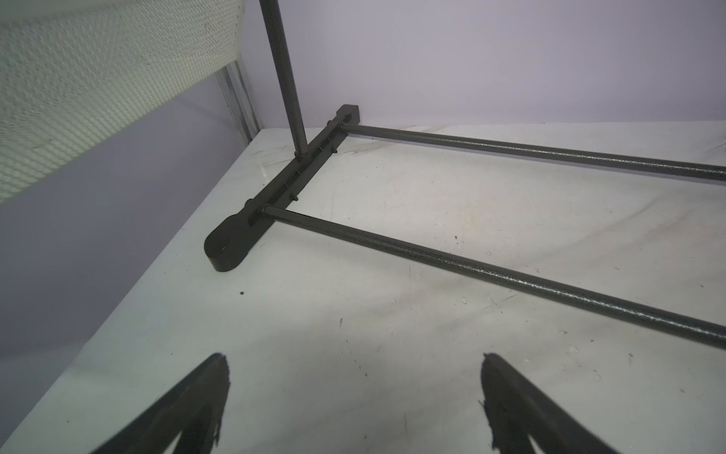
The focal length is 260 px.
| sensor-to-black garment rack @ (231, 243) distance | 9.2 inches |
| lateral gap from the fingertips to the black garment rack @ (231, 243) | left by 4.5 inches |
